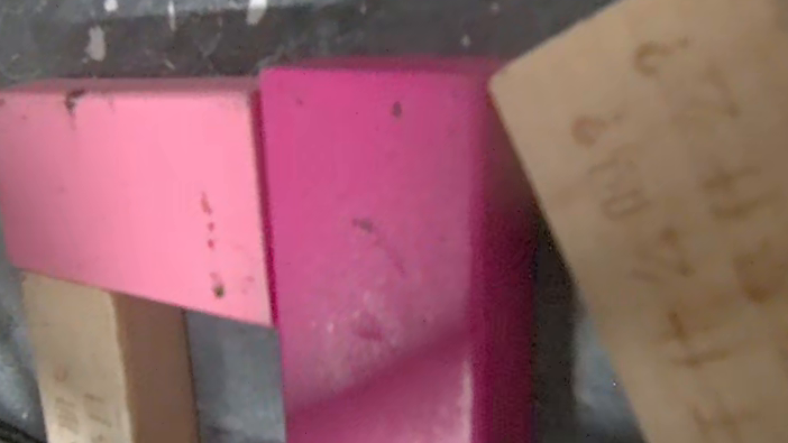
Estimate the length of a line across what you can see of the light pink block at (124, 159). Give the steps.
Actual span: about 3.0 cm
Edge pixels: (124, 80), (126, 293)
Apparent span = sqrt((126 - 124)^2 + (293 - 80)^2) = 213 px
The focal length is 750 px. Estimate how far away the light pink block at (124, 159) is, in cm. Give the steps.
Depth = focal length * actual span / apparent span = 750 * 3.0 / 213 = 10.6 cm
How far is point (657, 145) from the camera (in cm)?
6.5
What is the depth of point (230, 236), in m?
0.097
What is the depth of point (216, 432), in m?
0.131
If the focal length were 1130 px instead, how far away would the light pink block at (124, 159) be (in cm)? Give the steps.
Depth = focal length * actual span / apparent span = 1130 * 3.0 / 213 = 15.9 cm
